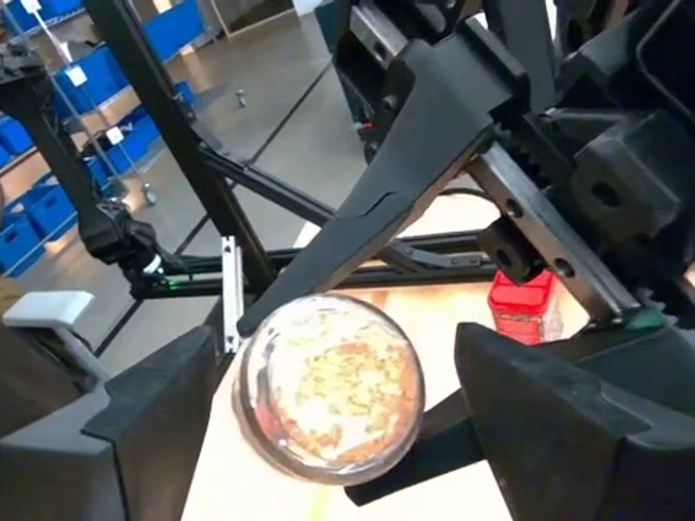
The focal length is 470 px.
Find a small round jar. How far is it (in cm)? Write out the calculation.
Position in the image: (329, 382)
Edge pixels: (307, 481), (353, 298)
Span in pixels = √((353 - 307)² + (481 - 298)²) = 189 px
Actual span ≈ 3.2 cm
Distance from the camera = focal length × actual span / span in pixels = 470 × 3.2 / 189 = 8.0 cm
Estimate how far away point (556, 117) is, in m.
0.107
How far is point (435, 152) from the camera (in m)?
0.103
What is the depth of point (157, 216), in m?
3.243
